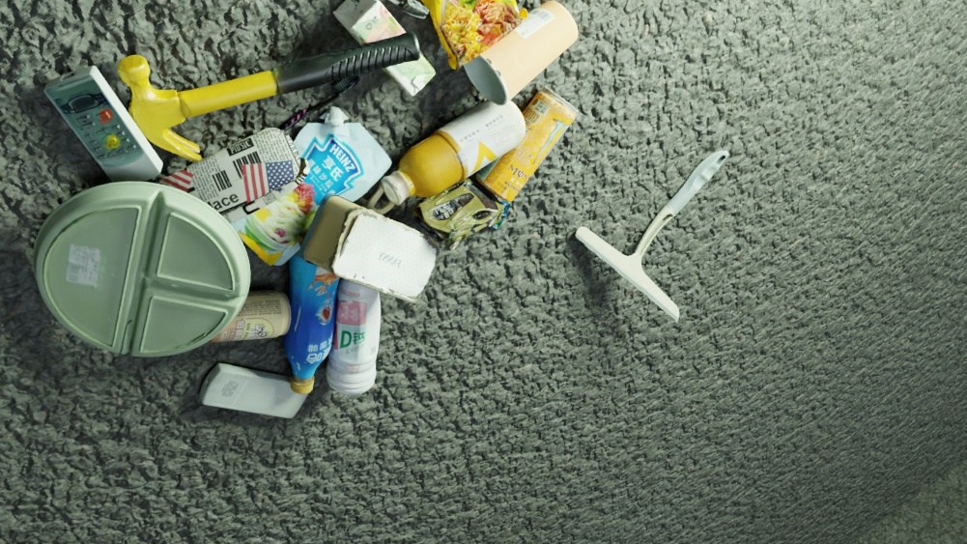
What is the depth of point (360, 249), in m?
0.998
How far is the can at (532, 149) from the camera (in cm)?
113.0
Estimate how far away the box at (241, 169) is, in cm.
94.4
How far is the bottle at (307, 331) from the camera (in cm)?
110.9
